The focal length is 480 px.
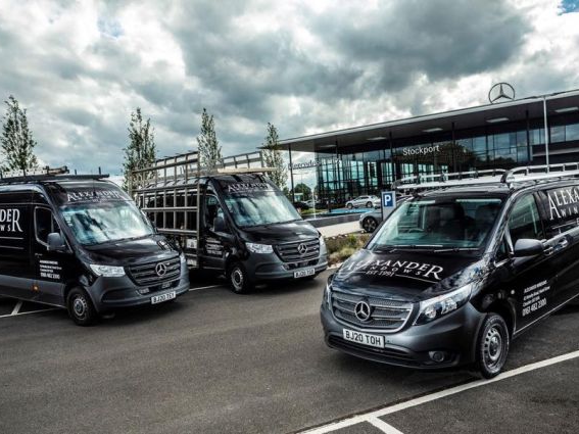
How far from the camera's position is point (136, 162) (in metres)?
23.2

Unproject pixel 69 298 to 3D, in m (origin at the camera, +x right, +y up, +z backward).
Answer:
(-3.47, -1.29, -7.58)

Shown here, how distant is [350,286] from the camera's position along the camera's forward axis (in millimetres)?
4653

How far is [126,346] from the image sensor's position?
20.7ft

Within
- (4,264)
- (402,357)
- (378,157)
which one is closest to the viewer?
(402,357)

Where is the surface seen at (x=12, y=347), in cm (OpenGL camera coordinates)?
(-380, -180, -658)

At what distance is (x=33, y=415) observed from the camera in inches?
172

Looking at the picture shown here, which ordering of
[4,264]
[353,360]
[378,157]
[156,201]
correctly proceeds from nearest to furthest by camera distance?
[353,360], [4,264], [156,201], [378,157]

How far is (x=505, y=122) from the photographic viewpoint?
43459 mm

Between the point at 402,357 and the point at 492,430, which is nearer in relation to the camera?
the point at 492,430

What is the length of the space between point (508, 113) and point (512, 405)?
1547 inches

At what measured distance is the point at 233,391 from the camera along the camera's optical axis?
15.0 ft

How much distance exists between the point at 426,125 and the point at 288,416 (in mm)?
40547

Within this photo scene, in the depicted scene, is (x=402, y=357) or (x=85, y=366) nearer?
(x=402, y=357)

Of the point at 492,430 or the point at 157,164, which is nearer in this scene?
the point at 492,430

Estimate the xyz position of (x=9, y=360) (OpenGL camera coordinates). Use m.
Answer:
(-3.51, -1.81, -6.01)

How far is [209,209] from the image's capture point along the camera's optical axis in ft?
33.1

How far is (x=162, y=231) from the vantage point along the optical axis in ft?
37.9

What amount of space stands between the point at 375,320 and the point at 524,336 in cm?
239

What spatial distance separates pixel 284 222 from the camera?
32.2 ft

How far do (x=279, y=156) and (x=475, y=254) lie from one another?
25.1 m

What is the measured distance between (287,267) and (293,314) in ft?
5.30

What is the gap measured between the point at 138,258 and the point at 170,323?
1.12 meters
